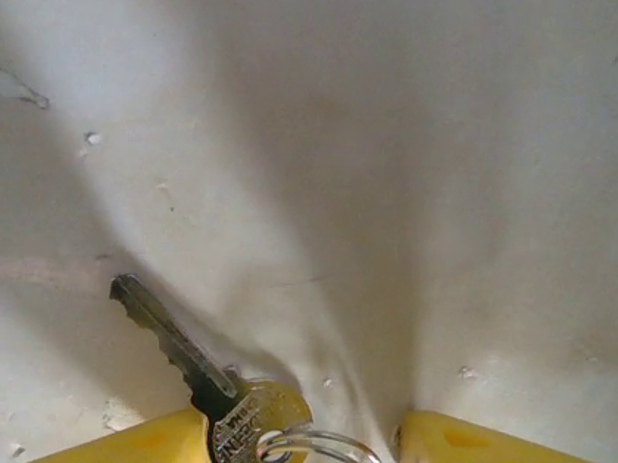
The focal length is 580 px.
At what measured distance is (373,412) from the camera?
0.091 m

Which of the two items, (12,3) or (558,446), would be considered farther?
(558,446)

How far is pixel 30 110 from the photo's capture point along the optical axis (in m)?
0.074

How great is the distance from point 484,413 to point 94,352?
6.1 cm

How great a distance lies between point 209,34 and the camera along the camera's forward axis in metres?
0.071

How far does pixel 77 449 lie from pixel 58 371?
17 mm

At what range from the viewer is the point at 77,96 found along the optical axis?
0.242 feet

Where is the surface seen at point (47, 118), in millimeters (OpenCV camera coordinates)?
(-34, -15, 75)

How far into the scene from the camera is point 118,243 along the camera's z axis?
0.266 ft

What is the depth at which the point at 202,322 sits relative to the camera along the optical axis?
0.086 m

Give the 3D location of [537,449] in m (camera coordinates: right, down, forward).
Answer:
(0.030, 0.029, 0.076)

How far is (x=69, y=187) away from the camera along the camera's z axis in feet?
0.256

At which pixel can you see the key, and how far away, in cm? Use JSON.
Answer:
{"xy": [202, 375], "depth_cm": 8.8}

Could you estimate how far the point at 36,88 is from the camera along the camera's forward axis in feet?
0.241

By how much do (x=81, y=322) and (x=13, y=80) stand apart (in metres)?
0.036
